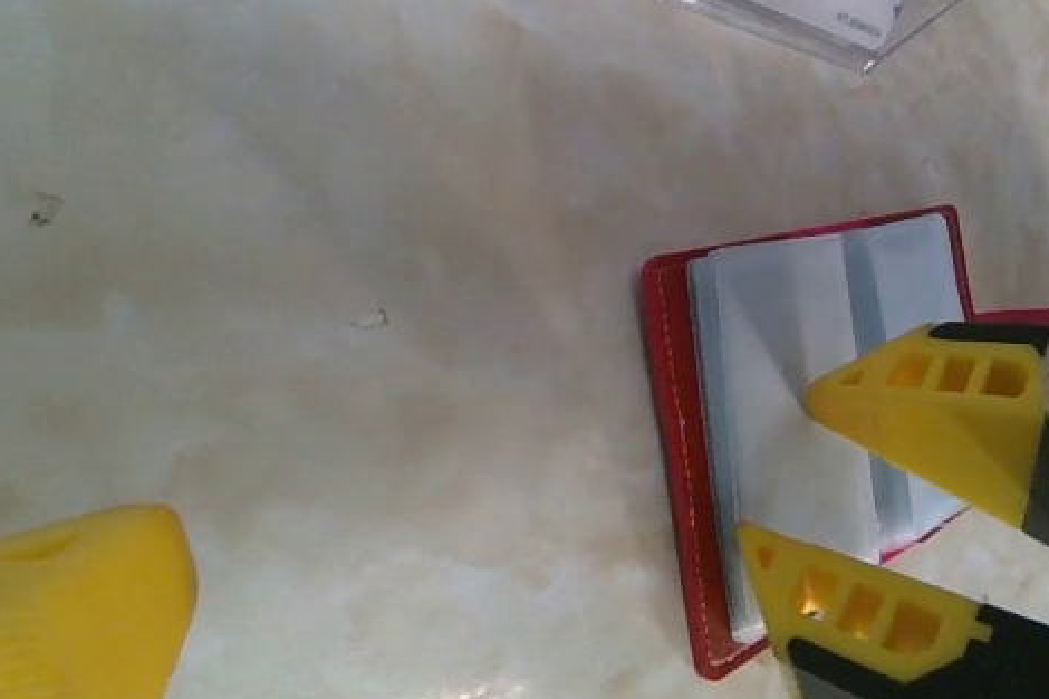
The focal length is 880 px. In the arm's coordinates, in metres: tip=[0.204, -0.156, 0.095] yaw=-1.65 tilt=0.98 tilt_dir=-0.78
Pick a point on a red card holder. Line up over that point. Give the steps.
Red card holder: pixel (717, 653)
Going straight down, the gripper lands at: (295, 511)
Gap right in the picture ≈ 0.104 m
Gap up in the picture ≈ -0.036 m
Picture right, in the arm's axes = (cos(yaw), sin(yaw)) = (cos(-1.65), sin(-1.65)) = (-0.079, -0.997)
Picture up, in the arm's axes = (-sin(yaw), cos(yaw)) = (0.997, -0.079)
Move = gap right · picture right + gap up · picture up = 0.104 · (-0.079, -0.997) + (-0.036) · (0.997, -0.079) = (-0.044, -0.101) m
New position = tip + move = (0.204, -0.156) + (-0.044, -0.101) = (0.160, -0.257) m
Length of the move = √((-0.044)² + (-0.101)²) = 0.110 m
Lined up to begin with (within 0.02 m)? 0.110 ≥ 0.02, so no
